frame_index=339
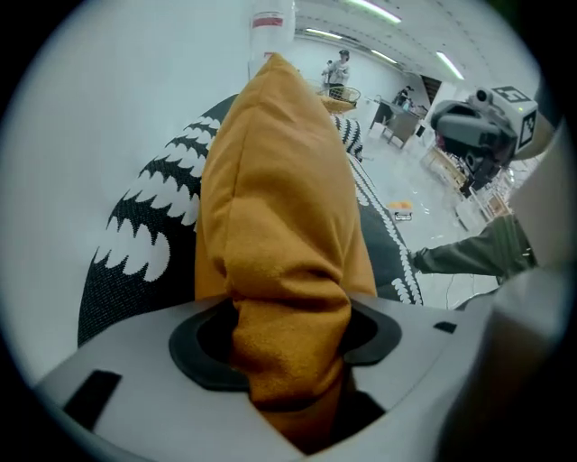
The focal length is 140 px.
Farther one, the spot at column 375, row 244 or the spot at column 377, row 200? the spot at column 377, row 200
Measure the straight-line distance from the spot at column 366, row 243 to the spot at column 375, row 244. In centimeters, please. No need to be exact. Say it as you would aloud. four centimetres
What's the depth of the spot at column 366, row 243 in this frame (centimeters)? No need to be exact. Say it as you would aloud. forty centimetres
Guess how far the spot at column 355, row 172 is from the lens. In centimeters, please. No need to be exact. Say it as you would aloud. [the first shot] sixty-one centimetres
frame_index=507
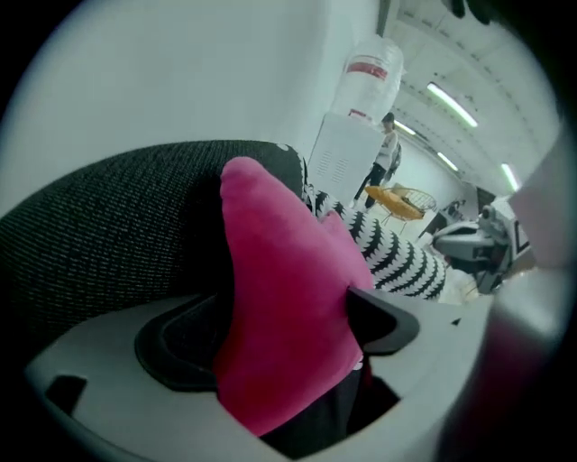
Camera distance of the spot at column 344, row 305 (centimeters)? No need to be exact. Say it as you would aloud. nine centimetres
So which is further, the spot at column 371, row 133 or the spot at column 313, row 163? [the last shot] the spot at column 313, row 163
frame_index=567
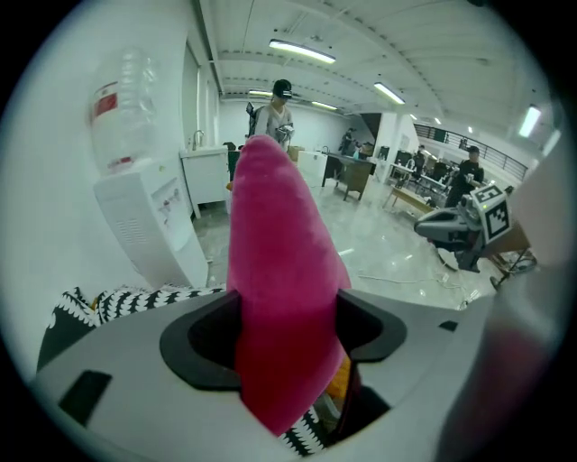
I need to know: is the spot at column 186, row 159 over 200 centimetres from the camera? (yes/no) no
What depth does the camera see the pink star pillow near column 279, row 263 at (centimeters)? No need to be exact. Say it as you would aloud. eight centimetres
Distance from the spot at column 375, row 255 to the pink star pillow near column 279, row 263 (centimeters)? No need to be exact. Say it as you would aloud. one hundred forty-five centimetres
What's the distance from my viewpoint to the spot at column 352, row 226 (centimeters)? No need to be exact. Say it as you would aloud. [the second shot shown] thirty-three centimetres
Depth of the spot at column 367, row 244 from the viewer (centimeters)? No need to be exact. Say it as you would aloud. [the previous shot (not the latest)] thirty-three centimetres
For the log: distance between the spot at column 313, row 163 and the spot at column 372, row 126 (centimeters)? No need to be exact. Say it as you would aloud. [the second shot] thirty-two centimetres
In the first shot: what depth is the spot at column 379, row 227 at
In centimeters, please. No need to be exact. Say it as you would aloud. forty-four centimetres
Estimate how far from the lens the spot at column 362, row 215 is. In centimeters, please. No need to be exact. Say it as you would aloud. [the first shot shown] forty-six centimetres
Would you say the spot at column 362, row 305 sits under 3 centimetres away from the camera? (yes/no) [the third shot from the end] no
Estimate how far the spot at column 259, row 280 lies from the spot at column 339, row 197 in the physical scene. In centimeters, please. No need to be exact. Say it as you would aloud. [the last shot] two hundred sixty-two centimetres
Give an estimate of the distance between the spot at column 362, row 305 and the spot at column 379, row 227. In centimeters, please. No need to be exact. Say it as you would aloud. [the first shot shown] forty-seven centimetres
